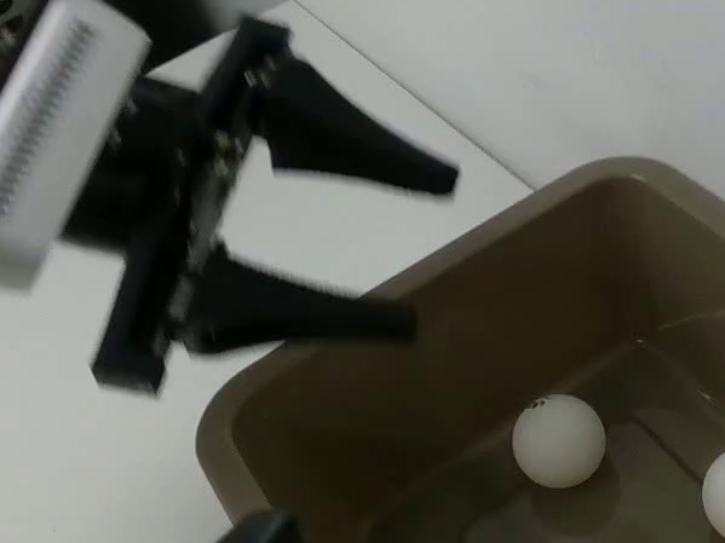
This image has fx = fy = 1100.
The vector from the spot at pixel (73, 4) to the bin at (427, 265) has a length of 20 cm.
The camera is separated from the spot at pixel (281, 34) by 40 cm.
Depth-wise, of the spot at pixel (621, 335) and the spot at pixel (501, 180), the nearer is the spot at pixel (621, 335).
